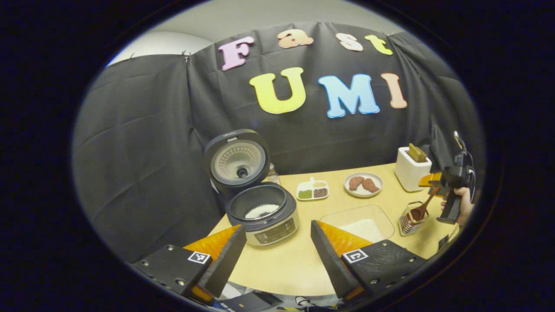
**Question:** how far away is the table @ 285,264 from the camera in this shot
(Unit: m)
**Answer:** 0.331

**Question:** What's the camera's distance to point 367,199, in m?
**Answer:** 0.541

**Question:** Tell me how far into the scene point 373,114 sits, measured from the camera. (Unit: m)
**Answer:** 0.735

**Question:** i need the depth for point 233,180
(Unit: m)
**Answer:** 0.553

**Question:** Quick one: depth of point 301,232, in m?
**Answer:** 0.473

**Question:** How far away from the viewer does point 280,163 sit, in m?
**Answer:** 0.975

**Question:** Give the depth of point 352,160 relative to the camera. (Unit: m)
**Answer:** 0.884

